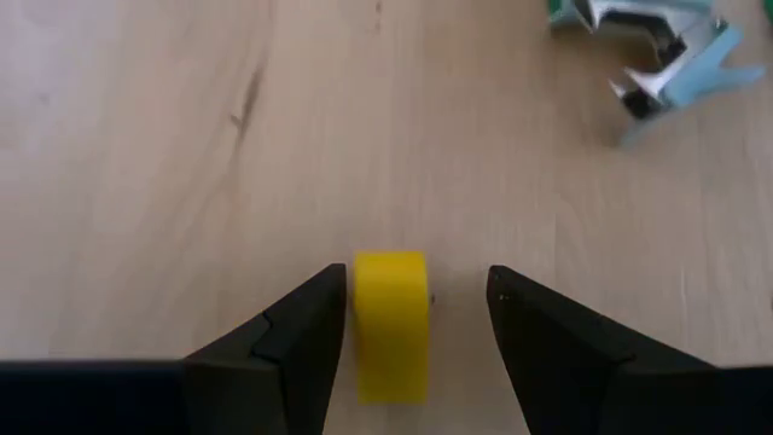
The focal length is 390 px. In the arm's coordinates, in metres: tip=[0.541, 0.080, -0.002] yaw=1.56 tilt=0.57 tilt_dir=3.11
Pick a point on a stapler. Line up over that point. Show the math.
Stapler: pixel (686, 75)
Where the gripper would land: (422, 283)
Error right in the picture ~ 0.072 m
Error up in the picture ~ 0.057 m
Picture right, in the arm's axes = (cos(yaw), sin(yaw)) = (cos(1.56), sin(1.56)) = (0.011, 1.000)
Picture up, in the arm's axes = (-sin(yaw), cos(yaw)) = (-1.000, 0.011)
Move = error right * picture right + error up * picture up = 0.072 * (0.011, 1.000) + 0.057 * (-1.000, 0.011) = (-0.056, 0.073) m
Target = tip + move = (0.541, 0.080) + (-0.056, 0.073) = (0.485, 0.153) m
Length of the move = sqrt((-0.056)**2 + 0.073**2) = 0.092 m
Lined up to begin with (within 0.02 m)? 0.092 >= 0.02, so no
